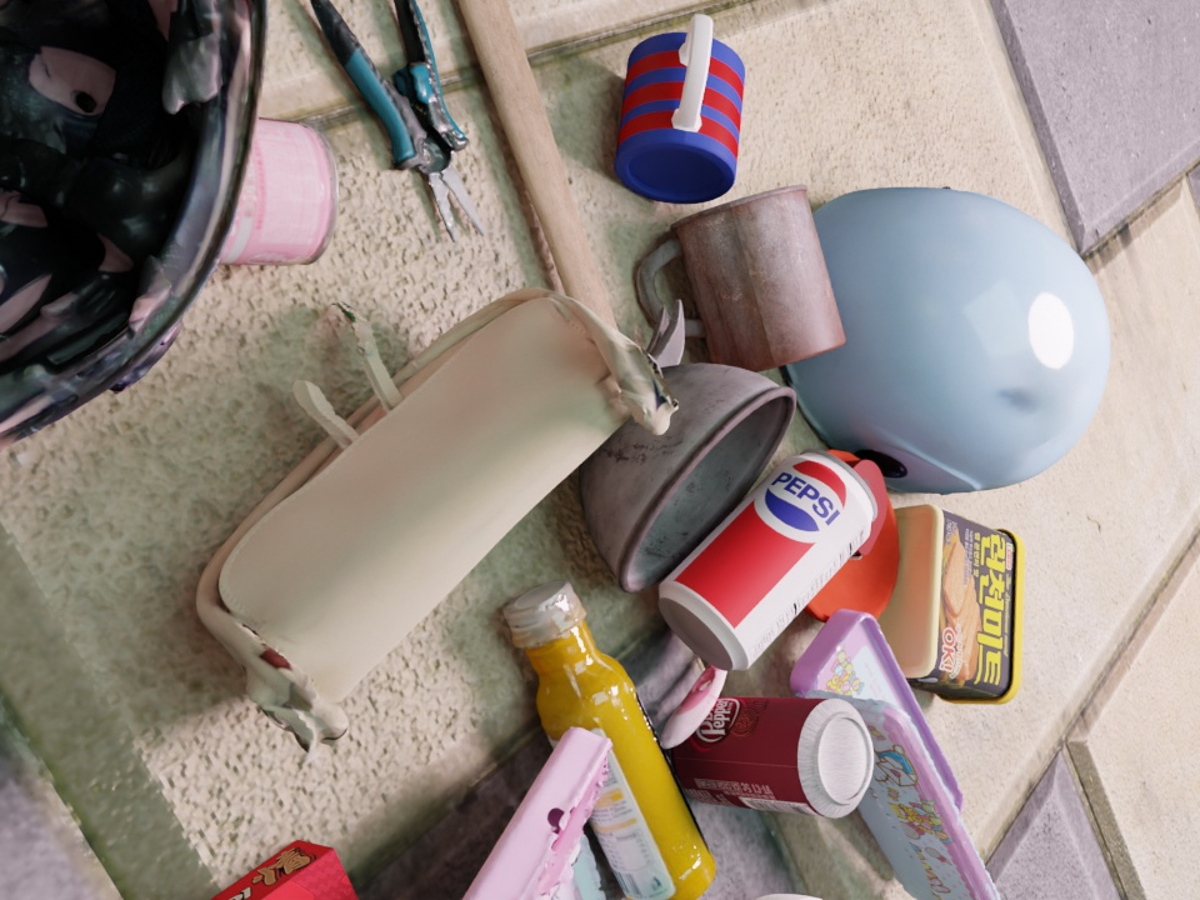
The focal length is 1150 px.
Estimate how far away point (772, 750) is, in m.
0.63
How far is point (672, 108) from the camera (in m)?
0.66
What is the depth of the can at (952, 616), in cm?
83.8
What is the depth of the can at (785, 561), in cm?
68.4
